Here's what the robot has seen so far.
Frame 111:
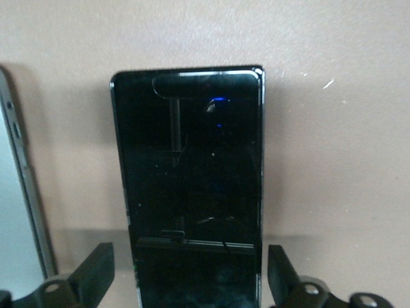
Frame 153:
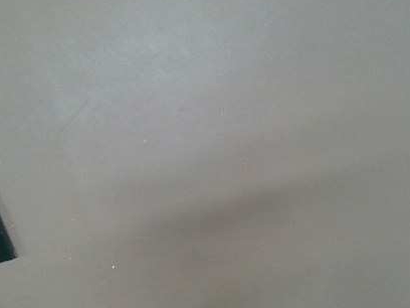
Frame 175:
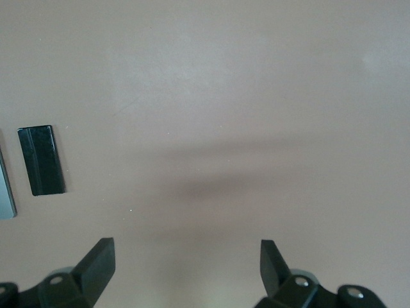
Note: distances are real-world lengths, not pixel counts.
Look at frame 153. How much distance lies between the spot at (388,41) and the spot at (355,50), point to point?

4.6 cm

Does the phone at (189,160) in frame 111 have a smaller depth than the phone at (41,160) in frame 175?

yes

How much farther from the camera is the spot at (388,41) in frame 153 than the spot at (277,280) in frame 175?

44.8 cm

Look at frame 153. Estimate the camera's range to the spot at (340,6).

55.4 cm

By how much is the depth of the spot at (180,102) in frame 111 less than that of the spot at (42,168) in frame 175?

44.7 cm

